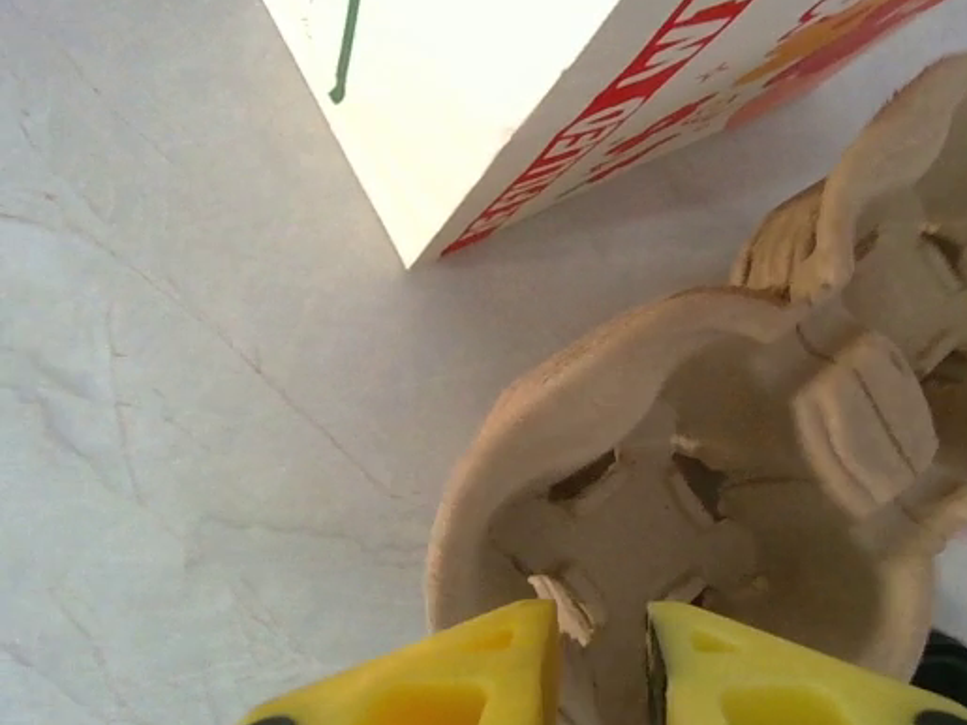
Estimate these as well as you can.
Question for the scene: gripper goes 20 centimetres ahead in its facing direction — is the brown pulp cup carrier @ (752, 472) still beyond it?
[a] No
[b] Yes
[a]
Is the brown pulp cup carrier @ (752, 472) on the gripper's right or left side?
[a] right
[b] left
[a]
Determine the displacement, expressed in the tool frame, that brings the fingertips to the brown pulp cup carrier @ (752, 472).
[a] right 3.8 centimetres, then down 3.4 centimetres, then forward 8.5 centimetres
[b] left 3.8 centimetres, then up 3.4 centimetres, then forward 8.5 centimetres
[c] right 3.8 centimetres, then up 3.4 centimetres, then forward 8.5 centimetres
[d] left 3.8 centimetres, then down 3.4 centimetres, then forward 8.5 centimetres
[a]
